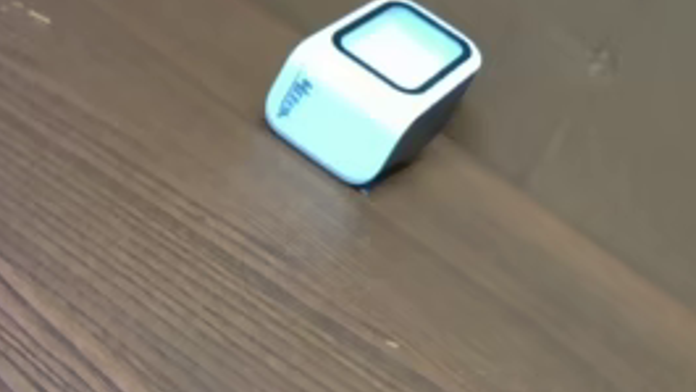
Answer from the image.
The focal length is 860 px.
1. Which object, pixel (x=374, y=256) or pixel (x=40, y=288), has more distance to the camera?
Pixel (x=374, y=256).
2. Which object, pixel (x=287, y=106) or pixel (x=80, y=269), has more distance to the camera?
Pixel (x=287, y=106).
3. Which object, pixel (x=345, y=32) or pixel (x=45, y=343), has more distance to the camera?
Pixel (x=345, y=32).
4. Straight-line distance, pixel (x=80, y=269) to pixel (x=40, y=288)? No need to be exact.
0.02 m.
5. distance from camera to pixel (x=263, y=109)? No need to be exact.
0.60 m.
